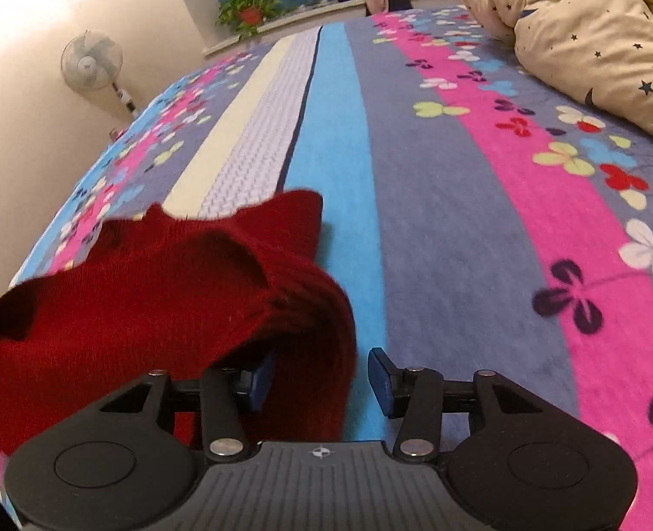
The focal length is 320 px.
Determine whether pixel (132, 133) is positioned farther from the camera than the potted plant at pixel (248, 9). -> No
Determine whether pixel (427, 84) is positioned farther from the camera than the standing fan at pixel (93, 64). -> No
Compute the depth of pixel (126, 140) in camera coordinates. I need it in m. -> 0.869
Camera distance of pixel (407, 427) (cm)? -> 6.3
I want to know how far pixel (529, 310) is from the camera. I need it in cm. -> 18.9
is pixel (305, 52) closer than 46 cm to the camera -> No
